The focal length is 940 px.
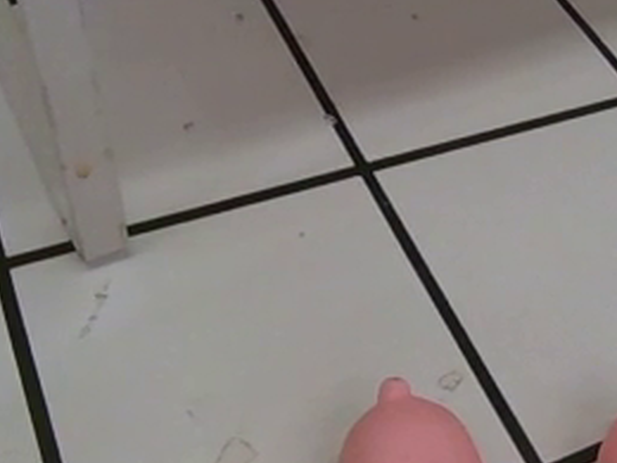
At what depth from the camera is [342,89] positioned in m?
0.289

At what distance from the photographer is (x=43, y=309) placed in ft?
0.768

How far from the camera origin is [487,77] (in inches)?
11.67

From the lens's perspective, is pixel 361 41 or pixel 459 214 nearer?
pixel 459 214

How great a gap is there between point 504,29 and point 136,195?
5.40 inches

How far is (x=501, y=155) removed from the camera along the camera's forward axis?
0.276 metres

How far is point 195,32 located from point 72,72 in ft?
0.364

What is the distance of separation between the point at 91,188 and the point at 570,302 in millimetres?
124

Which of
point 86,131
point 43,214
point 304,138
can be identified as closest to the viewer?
point 86,131

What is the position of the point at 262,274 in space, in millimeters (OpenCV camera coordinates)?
(-11, 11, 244)

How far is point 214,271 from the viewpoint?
9.59 inches

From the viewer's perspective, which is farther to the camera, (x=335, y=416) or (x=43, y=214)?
(x=43, y=214)

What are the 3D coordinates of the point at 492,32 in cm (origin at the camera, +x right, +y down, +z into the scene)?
(6.2, -6.7, 31.0)

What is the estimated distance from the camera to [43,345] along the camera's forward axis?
22.8 cm

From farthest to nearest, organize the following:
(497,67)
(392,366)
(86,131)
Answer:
1. (497,67)
2. (392,366)
3. (86,131)

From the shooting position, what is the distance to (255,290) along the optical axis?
24.1 cm

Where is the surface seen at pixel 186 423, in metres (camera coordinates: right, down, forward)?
(-0.027, 0.044, 0.217)

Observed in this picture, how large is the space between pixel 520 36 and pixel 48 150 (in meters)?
0.155

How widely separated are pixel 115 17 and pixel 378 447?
17.4cm

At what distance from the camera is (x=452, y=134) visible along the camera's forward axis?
0.917ft

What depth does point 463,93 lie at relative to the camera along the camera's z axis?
291 millimetres

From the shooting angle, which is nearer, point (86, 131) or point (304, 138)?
point (86, 131)

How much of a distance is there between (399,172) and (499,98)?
0.153ft
